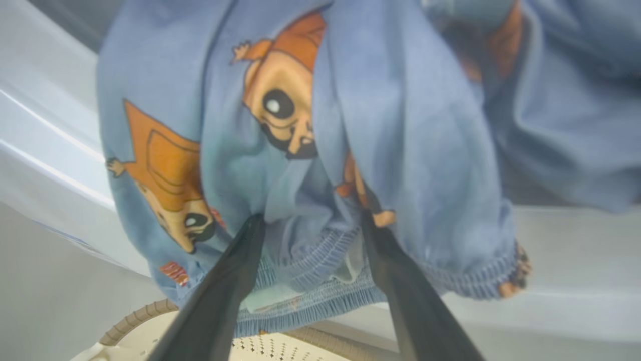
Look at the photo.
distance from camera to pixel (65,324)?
26.8 centimetres.
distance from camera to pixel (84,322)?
27.2 centimetres.
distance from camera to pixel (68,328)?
26.5 centimetres.
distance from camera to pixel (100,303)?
28.6 centimetres.
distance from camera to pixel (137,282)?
30.7 centimetres.
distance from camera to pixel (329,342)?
18.9 centimetres.
